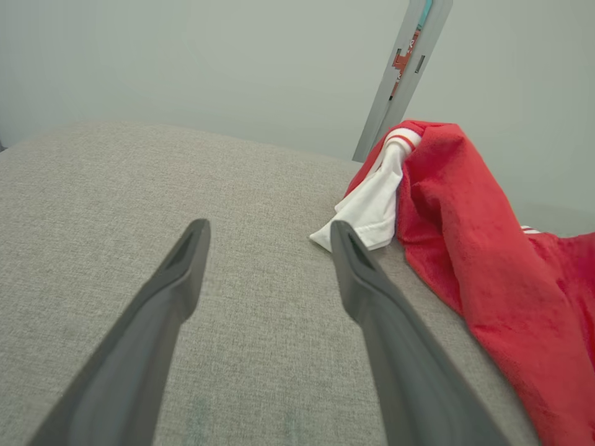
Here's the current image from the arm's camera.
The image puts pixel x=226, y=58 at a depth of 626 mm.
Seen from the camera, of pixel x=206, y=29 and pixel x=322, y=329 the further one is pixel x=206, y=29.
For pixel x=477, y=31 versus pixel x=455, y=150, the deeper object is pixel x=477, y=31.
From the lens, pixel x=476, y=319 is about 228 mm away.
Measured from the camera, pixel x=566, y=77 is 659 mm away.
